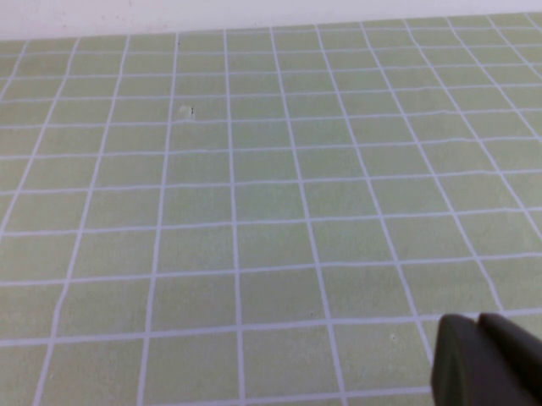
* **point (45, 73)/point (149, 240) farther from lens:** point (45, 73)
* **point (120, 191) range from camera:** 38.0 centimetres
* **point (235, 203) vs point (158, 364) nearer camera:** point (158, 364)
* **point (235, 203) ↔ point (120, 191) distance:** 8.6 centimetres
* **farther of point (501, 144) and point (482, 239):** point (501, 144)
